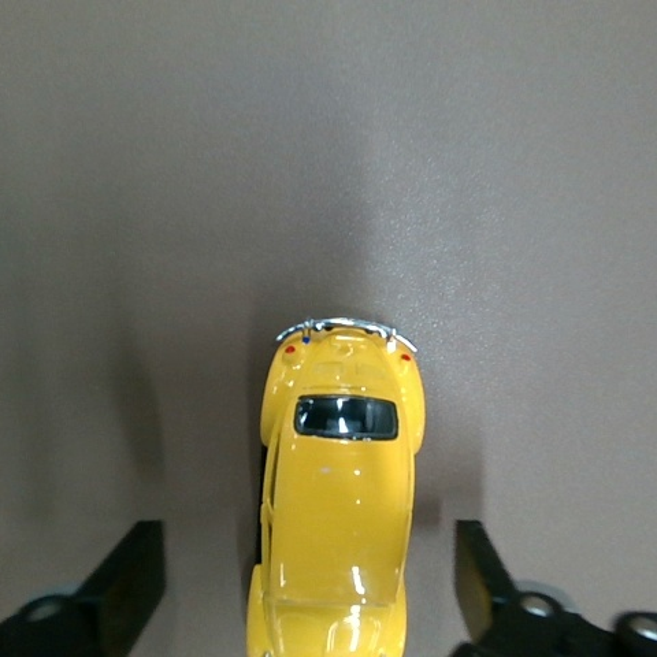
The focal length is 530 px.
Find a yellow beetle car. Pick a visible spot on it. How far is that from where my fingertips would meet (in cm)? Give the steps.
Where the fingertips would meet: pixel (310, 535), depth ≈ 16.4 cm
Yellow beetle car: pixel (344, 396), depth ≈ 13.0 cm
Forward = object depth - fingertip depth = 13.0 - 16.4 = -3.4 cm
Right of the fingertips ≈ 1.0 cm
Down from the fingertips ≈ -4.7 cm
Total distance = sqrt(forward^2 + right^2 + down^2) = sqrt((-3.4)^2 + 1.0^2 + (-4.7)^2) = 5.9 cm
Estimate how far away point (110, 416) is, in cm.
15.7
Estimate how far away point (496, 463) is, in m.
0.17
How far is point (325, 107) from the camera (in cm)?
15.1
